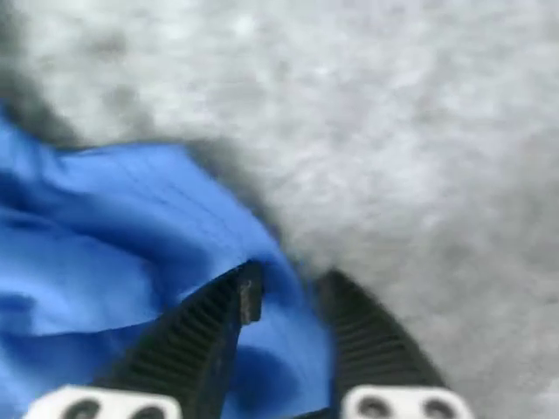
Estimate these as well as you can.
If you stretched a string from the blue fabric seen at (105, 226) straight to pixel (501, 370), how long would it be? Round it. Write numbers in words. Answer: thirteen centimetres
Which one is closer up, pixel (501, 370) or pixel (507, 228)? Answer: pixel (507, 228)
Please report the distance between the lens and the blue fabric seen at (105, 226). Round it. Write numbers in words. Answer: eleven centimetres
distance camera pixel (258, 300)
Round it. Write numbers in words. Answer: twelve centimetres
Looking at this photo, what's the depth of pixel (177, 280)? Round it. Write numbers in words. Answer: twelve centimetres
